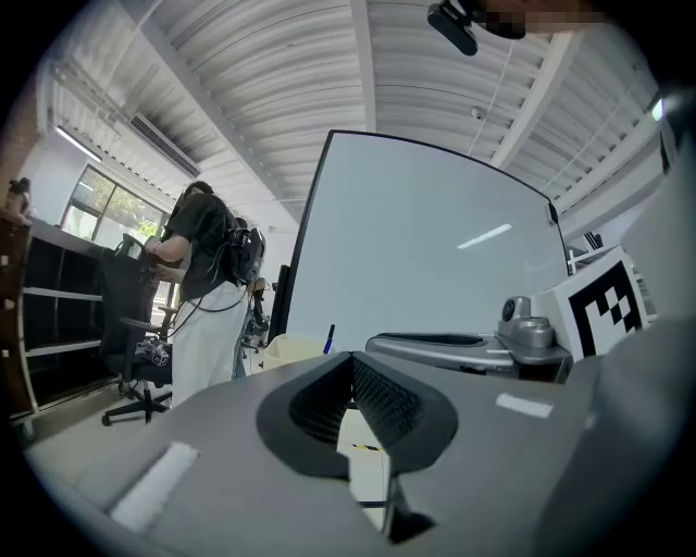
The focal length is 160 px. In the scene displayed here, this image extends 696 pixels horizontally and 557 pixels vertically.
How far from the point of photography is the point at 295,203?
2858mm

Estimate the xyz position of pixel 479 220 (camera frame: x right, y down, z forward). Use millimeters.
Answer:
(409, -179, 424)

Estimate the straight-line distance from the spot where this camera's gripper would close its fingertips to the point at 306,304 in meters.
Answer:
0.293

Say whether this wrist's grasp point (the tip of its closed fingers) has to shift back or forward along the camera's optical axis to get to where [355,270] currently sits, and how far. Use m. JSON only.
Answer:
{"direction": "forward", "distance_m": 0.288}

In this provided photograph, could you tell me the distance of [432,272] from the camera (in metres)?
0.392

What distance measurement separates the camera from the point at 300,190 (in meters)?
2.561

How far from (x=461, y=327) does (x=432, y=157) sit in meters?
0.573

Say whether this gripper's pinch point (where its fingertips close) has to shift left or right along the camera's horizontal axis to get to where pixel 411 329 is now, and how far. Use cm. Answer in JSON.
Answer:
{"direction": "right", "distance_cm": 13.9}

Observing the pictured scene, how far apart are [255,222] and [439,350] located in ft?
15.003

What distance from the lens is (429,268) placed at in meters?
0.395

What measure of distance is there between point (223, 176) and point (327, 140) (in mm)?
2918

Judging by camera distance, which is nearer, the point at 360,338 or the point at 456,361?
the point at 456,361

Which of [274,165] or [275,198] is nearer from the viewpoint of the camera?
[274,165]

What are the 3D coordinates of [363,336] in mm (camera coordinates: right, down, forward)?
(33, 138, 363)

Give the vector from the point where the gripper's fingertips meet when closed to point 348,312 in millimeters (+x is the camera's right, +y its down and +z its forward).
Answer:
(-10, 30, 266)

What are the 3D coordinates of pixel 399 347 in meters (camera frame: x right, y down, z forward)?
(0.034, 0.047, 0.102)

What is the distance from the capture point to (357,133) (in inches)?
19.76

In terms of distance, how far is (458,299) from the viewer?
14.80 inches

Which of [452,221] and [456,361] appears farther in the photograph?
[452,221]

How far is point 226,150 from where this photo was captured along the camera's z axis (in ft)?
5.358

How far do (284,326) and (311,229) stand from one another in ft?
0.850

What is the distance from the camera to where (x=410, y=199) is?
43.8 cm

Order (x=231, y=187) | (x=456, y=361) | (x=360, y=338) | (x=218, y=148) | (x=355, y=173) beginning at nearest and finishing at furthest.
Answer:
(x=456, y=361)
(x=360, y=338)
(x=355, y=173)
(x=218, y=148)
(x=231, y=187)

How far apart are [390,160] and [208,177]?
3.443 metres

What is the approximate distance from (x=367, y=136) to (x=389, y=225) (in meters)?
0.394

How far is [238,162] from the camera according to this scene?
6.142 ft

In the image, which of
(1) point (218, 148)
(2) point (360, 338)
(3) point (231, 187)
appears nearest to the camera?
(2) point (360, 338)
